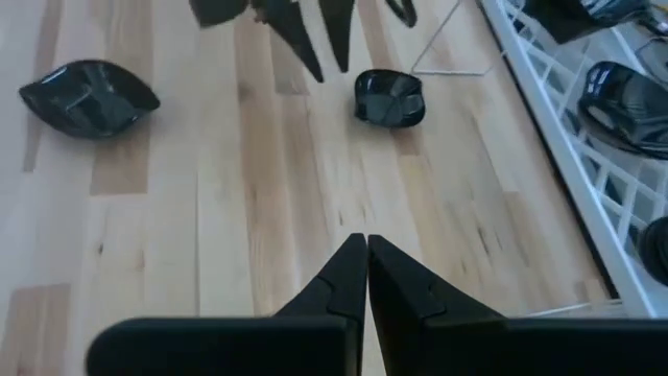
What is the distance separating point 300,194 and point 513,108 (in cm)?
33.9

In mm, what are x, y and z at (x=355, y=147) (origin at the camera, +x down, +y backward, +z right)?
(-46, -379, 24)

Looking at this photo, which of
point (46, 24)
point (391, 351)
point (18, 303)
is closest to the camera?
point (391, 351)

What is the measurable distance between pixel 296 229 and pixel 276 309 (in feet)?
0.246

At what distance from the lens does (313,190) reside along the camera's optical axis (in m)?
0.347

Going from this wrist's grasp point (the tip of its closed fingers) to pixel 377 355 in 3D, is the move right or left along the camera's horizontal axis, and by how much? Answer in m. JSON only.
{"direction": "right", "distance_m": 0.029}

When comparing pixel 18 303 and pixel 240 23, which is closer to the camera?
pixel 18 303

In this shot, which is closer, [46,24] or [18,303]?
[18,303]

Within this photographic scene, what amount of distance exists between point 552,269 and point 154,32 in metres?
0.521

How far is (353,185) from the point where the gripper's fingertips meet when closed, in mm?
254

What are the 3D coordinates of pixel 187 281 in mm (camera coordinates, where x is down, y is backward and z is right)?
(77, -286, -123)

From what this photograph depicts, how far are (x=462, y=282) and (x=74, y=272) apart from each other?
13.93 inches

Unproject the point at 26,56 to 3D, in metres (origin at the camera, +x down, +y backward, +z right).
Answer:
(-0.124, -0.317, -0.289)

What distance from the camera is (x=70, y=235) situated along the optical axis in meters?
0.273

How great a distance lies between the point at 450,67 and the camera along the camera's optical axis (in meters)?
0.480

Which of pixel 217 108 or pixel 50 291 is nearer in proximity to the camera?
pixel 50 291

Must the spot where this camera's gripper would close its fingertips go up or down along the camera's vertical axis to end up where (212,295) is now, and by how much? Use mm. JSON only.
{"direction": "down", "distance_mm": 71}

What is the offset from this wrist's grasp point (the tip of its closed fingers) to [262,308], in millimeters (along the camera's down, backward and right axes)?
(85, -186, -72)

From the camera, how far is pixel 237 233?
31.1 cm

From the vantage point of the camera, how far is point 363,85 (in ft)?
1.294

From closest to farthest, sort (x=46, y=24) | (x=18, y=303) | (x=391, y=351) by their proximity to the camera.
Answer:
(x=391, y=351)
(x=18, y=303)
(x=46, y=24)

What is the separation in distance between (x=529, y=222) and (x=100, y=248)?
1.473ft

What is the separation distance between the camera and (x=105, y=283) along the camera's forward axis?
0.883 feet

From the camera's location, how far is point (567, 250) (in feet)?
1.348

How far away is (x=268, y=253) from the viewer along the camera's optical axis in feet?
1.027

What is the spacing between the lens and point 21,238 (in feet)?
0.865

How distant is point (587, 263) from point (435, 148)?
23.2cm
